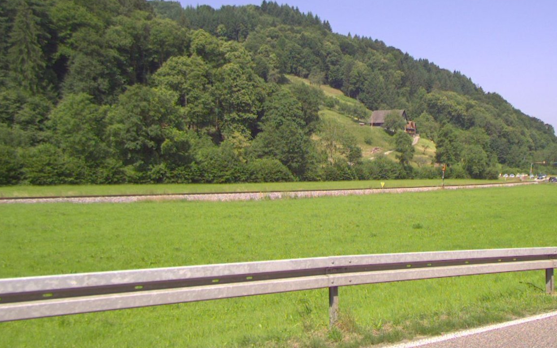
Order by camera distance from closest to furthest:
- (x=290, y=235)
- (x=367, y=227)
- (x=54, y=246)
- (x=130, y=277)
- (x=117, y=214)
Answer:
(x=130, y=277), (x=54, y=246), (x=290, y=235), (x=367, y=227), (x=117, y=214)

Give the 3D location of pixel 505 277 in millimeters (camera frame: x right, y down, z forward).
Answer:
(7519, 3313, 15035)

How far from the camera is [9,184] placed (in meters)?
73.2

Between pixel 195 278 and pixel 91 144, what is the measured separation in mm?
72258

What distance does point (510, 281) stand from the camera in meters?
13.6

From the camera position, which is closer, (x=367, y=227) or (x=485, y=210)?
(x=367, y=227)

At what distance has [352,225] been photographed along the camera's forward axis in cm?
3077

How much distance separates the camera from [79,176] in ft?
277

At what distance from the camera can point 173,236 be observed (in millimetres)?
26553

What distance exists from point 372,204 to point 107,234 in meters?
26.9

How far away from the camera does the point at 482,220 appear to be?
114 feet

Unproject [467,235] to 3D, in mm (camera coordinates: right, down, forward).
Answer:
(11290, 3501, 27315)

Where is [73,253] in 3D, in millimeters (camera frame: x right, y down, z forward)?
(-8653, 3287, 21905)

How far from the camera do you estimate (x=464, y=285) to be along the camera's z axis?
50.0ft

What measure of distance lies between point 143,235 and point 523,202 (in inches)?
1637

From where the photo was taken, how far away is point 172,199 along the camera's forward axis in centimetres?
5195

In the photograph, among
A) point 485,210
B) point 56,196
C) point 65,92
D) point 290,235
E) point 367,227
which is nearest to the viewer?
point 290,235

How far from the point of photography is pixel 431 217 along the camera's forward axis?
3510 cm

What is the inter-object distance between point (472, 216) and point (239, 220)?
1851 centimetres

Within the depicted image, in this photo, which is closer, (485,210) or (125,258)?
(125,258)

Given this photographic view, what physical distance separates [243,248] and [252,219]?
37.1 feet

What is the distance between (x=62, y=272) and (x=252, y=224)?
14.7 metres

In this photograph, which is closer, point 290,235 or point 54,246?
point 54,246
